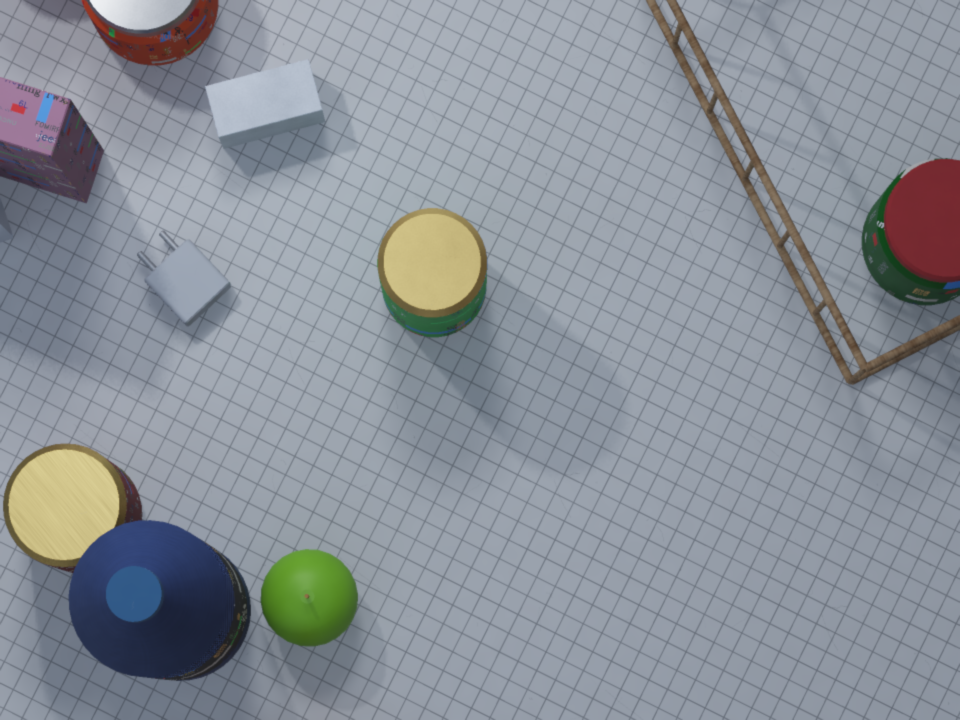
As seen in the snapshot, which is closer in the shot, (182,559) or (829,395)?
(182,559)

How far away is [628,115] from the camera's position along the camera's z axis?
224.0 cm

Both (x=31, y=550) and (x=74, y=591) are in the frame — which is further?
(x=31, y=550)

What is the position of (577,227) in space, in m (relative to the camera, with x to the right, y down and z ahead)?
(0.062, -0.084, 2.233)

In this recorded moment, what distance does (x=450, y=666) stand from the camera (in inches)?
86.82

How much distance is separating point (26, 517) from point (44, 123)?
0.239 metres

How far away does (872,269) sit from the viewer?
2209 millimetres

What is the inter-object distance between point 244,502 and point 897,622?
1.365 feet

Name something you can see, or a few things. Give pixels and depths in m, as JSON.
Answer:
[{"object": "can", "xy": [433, 272], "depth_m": 2.107}, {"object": "bottle", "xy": [158, 602], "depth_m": 1.898}]

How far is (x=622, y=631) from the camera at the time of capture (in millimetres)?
2208

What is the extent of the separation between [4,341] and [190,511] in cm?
16.0

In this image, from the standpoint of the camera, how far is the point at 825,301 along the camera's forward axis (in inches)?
84.30

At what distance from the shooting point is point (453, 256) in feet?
6.916

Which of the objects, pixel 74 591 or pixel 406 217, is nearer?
pixel 74 591

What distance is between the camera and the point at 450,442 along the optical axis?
2.219 m

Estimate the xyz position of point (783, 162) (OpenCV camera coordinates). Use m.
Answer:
(0.192, -0.125, 2.237)

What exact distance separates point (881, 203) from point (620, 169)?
7.22 inches

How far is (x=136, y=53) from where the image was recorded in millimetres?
2199
